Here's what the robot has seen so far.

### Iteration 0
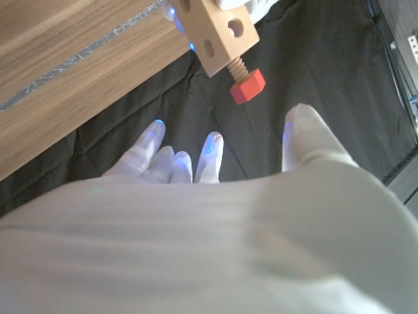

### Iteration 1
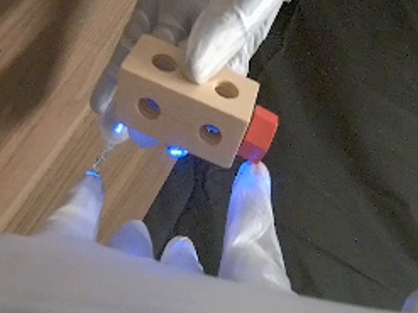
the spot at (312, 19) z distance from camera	94.4 cm.
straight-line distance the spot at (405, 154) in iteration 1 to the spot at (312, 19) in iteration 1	37.5 cm.
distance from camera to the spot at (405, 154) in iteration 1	79.4 cm.
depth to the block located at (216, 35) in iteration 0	13.5 cm.
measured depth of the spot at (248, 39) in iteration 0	14.3 cm.
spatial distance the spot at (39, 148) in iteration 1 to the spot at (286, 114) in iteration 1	58.5 cm.
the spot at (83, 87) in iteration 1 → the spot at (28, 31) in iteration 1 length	8.5 cm.
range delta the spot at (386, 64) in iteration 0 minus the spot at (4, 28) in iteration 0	66.5 cm.
